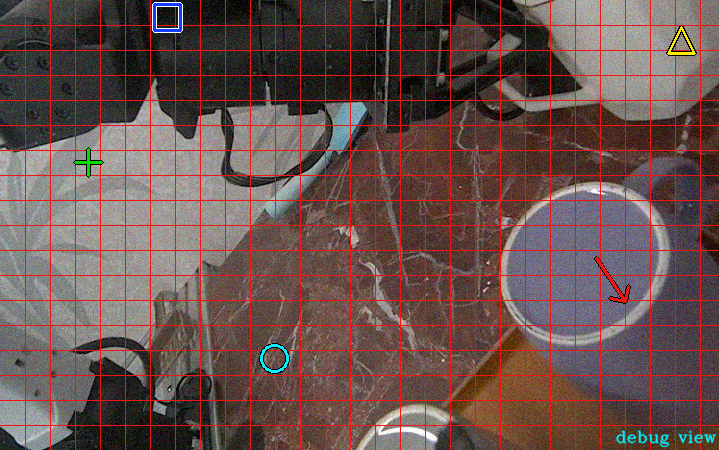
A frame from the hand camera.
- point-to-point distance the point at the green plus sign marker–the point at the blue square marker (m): 0.53
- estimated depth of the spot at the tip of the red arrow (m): 0.19
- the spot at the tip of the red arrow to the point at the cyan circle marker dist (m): 0.38
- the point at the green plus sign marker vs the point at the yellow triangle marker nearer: point at the yellow triangle marker
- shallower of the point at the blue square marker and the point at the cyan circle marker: point at the blue square marker
